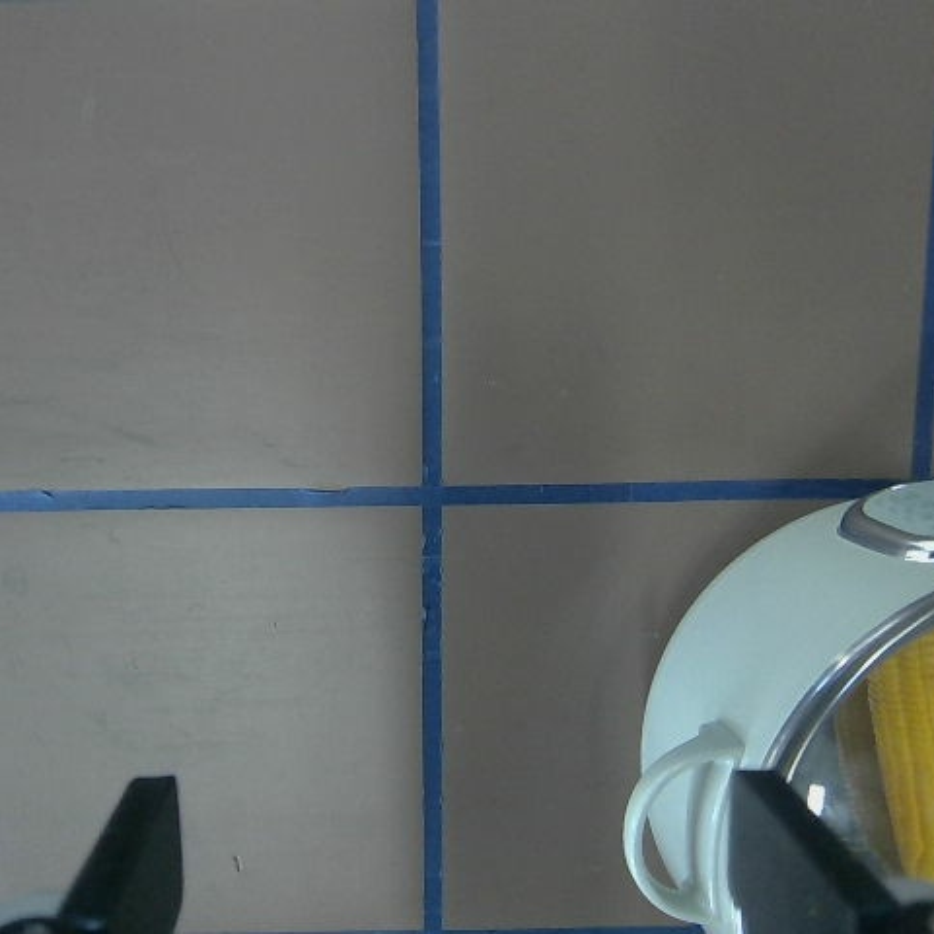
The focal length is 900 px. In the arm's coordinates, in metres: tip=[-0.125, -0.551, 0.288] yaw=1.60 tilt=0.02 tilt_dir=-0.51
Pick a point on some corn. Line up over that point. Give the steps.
Corn: pixel (931, 695)
Where the gripper would land: (409, 513)
Error right in the image ≈ 0.206 m
Error up in the image ≈ -0.060 m
Image right, in the arm's axes = (cos(yaw), sin(yaw)) = (cos(1.60), sin(1.60)) = (-0.029, 1.000)
Image up, in the arm's axes = (-sin(yaw), cos(yaw)) = (-1.000, -0.029)
Move = error right × image right + error up × image up = 0.206 × (-0.029, 1.000) + (-0.060) × (-1.000, -0.029) = (0.054, 0.208) m
Goal = tip + move = (-0.125, -0.551) + (0.054, 0.208) = (-0.071, -0.343) m
Length of the move = √(0.054² + 0.208²) = 0.215 m
Lined up to begin with (within 0.02 m)? 0.215 ≥ 0.02, so no
